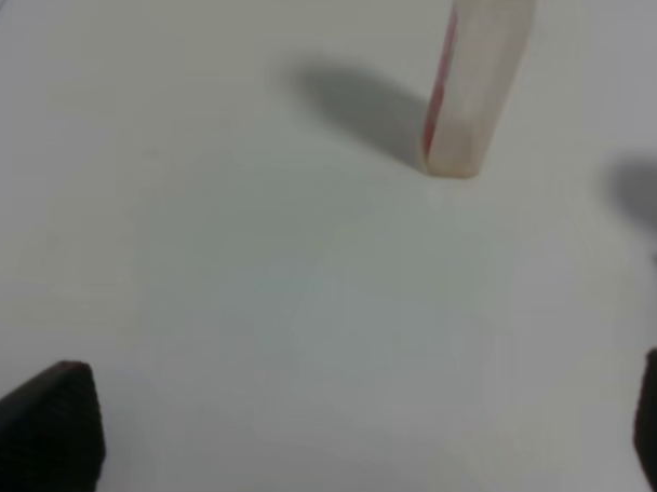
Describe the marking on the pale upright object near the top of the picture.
It has a red stripe running along its left side.
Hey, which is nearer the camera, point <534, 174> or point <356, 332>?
point <356, 332>
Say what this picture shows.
A blurry view of a pale, mostly empty surface with a whitish and red block-like object near the top and black gripper fingers at the lower left and right edges.
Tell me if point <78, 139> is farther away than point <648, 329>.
yes
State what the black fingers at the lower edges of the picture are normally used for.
Gripping and picking up objects.
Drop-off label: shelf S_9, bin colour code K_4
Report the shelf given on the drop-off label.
The shelf on the drop-off label is S_9.
